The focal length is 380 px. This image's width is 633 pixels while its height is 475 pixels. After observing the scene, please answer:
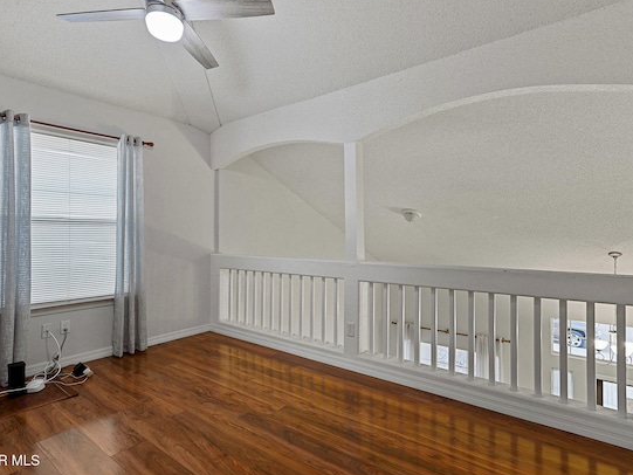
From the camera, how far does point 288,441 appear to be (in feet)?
6.76

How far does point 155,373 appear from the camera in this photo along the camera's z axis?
10.1 ft

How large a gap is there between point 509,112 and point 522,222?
185cm

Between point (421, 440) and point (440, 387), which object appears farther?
point (440, 387)

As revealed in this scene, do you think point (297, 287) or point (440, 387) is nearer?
point (440, 387)

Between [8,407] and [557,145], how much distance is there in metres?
4.38

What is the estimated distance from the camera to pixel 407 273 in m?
2.80

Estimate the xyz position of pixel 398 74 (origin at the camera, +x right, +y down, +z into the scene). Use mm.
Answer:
(603, -1197, 2752)

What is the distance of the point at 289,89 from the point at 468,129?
5.18ft

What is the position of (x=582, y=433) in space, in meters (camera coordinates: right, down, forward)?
(1.48, 1.09, 2.07)

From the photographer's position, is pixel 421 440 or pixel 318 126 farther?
pixel 318 126

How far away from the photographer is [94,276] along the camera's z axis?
11.3 ft

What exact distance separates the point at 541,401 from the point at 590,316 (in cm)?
58

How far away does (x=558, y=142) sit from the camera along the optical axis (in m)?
3.00

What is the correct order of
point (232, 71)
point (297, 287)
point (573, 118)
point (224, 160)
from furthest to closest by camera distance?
point (297, 287) → point (224, 160) → point (232, 71) → point (573, 118)

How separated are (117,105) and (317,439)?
10.8 ft

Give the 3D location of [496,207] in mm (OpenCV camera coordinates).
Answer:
(2019, -335, 4171)

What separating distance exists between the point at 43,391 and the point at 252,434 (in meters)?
1.70

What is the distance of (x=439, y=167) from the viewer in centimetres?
381

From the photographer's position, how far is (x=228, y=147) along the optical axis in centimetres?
411

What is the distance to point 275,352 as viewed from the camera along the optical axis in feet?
11.6

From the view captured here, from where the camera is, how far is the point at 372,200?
193 inches

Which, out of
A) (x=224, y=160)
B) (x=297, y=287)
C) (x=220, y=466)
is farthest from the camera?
(x=297, y=287)
